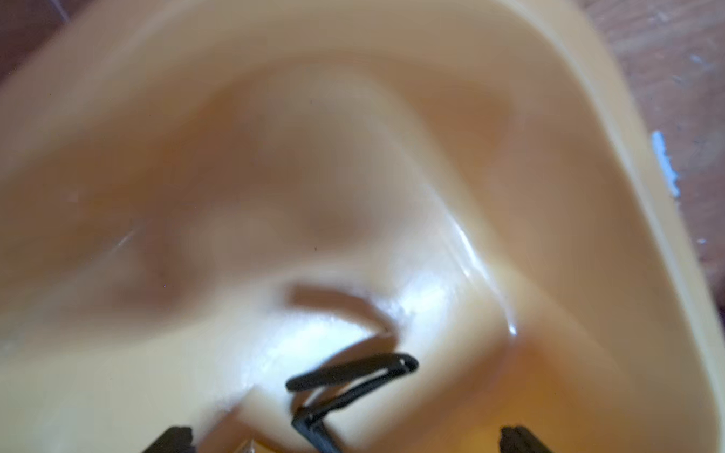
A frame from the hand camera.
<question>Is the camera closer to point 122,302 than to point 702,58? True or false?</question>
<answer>true</answer>
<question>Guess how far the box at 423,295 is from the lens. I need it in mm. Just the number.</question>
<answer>132</answer>
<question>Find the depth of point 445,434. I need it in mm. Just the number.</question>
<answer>149</answer>
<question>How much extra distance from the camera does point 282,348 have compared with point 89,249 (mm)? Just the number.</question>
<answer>22</answer>
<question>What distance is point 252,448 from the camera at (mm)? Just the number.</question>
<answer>124</answer>
